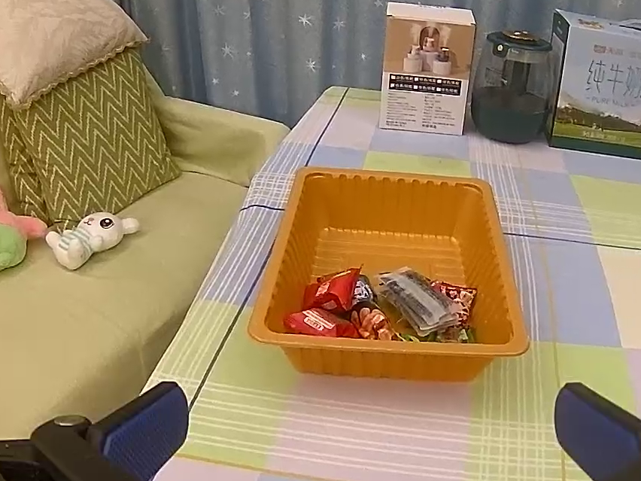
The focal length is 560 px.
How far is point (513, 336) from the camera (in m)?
0.425
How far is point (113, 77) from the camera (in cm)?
120.6
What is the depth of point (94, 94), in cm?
116.0
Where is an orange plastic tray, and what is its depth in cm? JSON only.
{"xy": [372, 220], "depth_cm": 64.0}
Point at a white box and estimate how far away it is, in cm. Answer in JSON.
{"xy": [430, 41], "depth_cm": 79.7}
